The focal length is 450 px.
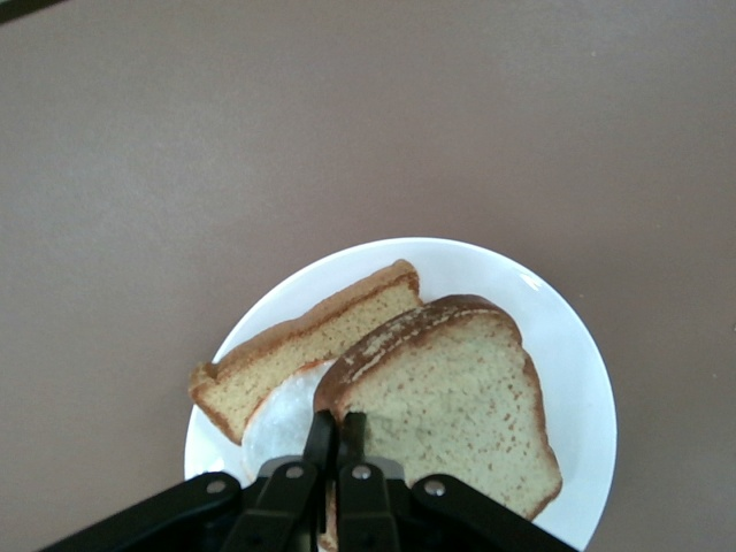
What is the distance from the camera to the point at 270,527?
9.0cm

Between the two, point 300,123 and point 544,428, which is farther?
point 300,123

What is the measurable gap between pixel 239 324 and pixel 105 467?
0.397 feet

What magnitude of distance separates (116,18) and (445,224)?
0.666ft

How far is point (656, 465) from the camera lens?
0.284 meters

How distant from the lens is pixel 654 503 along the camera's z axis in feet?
0.937

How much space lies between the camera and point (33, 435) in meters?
0.233

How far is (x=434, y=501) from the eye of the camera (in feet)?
0.342

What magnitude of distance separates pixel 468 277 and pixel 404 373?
0.272ft

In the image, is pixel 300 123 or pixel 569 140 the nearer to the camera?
pixel 300 123

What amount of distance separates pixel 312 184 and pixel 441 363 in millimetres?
127

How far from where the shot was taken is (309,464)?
0.122 meters

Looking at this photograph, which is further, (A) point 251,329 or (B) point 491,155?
(B) point 491,155

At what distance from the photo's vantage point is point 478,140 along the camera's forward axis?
0.255 metres

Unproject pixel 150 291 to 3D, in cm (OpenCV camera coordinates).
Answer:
(-11.8, 0.7, 23.6)

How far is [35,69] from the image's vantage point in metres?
0.222

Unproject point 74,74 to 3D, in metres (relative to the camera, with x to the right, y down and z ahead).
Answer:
(-0.151, -0.104, 0.224)

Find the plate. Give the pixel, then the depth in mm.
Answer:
(568, 357), 239 mm
